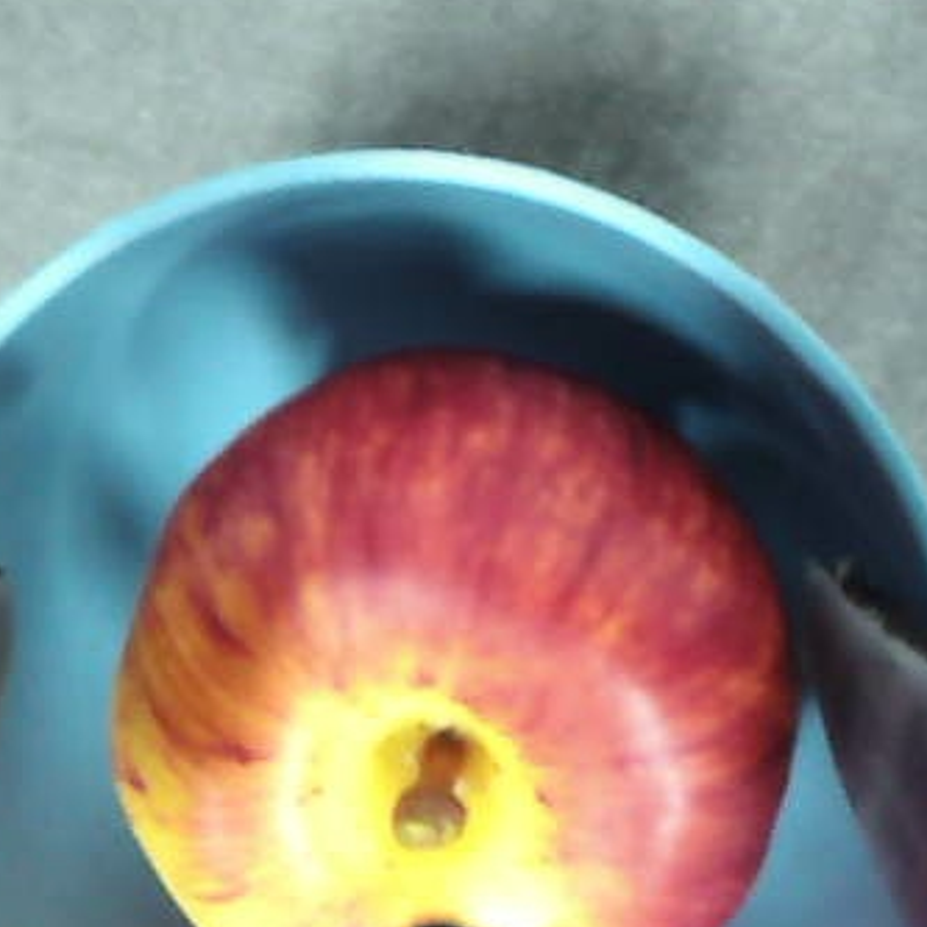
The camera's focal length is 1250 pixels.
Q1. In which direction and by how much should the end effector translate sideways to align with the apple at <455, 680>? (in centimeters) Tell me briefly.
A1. Taken left-right from the claw, the apple at <455, 680> is located 0.3 cm right.

